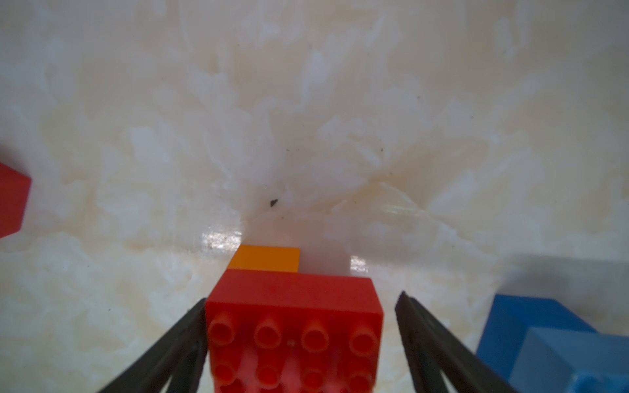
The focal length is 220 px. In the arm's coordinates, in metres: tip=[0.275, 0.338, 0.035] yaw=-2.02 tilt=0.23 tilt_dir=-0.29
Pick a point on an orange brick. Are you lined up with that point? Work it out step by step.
Orange brick: at (265, 259)
Spot straight below the gripper: (309, 315)
Gap right in the picture ≈ -0.022 m
Gap up in the picture ≈ 0.017 m
Picture right, in the arm's axes = (cos(yaw), sin(yaw)) = (cos(-2.02), sin(-2.02)) = (-0.434, -0.901)
Picture up, in the arm's axes = (-sin(yaw), cos(yaw)) = (0.901, -0.434)
Move = gap right × picture right + gap up × picture up = -0.022 × (-0.434, -0.901) + 0.017 × (0.901, -0.434) = (0.025, 0.012) m
Target = tip + move = (0.275, 0.338) + (0.025, 0.012) = (0.300, 0.350) m
Length of the move = √(0.025² + 0.012²) = 0.028 m
Lined up (within 0.02 m)? 0.028 ≥ 0.02, so no
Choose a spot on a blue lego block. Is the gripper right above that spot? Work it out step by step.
Blue lego block: at (544, 340)
Spot straight below the gripper: (309, 315)
Gap right in the picture ≈ 0.101 m
Gap up in the picture ≈ -0.008 m
Picture right, in the arm's axes = (cos(yaw), sin(yaw)) = (cos(-2.02), sin(-2.02)) = (-0.434, -0.901)
Picture up, in the arm's axes = (-sin(yaw), cos(yaw)) = (0.901, -0.434)
Move = gap right × picture right + gap up × picture up = 0.101 × (-0.434, -0.901) + (-0.008) × (0.901, -0.434) = (-0.051, -0.088) m
Target = tip + move = (0.275, 0.338) + (-0.051, -0.088) = (0.224, 0.250) m
Length of the move = √((-0.051)² + (-0.088)²) = 0.102 m
Lined up (within 0.02 m)? 0.102 ≥ 0.02, so no
